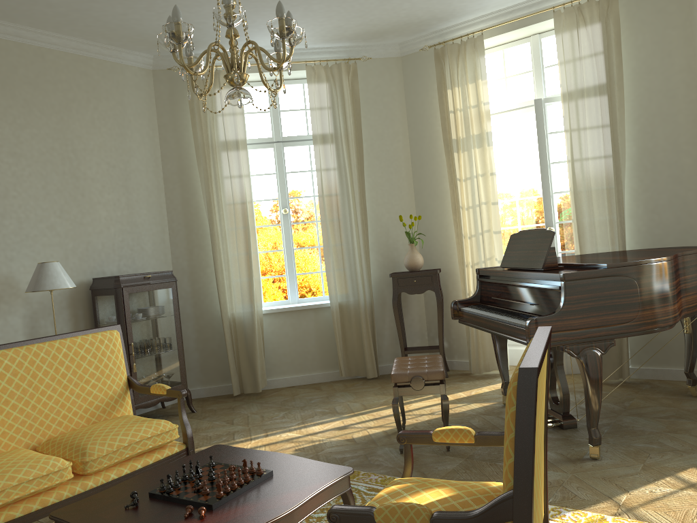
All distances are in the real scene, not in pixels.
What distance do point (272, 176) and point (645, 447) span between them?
460cm

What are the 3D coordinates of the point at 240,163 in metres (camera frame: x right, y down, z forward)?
(-1.11, -1.02, 6.23)

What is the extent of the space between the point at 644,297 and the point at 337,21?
3799mm

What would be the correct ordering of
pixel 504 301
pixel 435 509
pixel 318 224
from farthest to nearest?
1. pixel 318 224
2. pixel 504 301
3. pixel 435 509

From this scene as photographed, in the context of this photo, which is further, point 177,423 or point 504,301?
point 177,423

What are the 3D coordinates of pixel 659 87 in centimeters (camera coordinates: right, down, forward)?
(269, -150, 521)

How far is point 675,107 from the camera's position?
515 centimetres

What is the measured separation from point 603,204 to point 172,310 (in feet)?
13.4

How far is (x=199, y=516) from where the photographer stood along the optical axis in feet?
7.31

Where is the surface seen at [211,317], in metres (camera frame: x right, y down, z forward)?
(-1.46, 0.59, 6.44)

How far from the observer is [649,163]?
5.30 m

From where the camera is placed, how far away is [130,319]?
533 centimetres

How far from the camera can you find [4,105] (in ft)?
16.8

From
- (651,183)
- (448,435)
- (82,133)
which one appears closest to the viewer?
(448,435)

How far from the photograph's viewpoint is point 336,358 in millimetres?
6633

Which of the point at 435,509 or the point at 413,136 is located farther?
the point at 413,136

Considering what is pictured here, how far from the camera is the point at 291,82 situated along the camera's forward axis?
269 inches

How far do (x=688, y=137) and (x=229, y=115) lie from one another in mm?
4309

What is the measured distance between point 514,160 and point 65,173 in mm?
4414

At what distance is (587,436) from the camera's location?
4.09m

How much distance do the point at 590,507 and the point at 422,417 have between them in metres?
1.95

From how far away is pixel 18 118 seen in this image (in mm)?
5216

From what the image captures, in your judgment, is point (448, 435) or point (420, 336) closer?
point (448, 435)
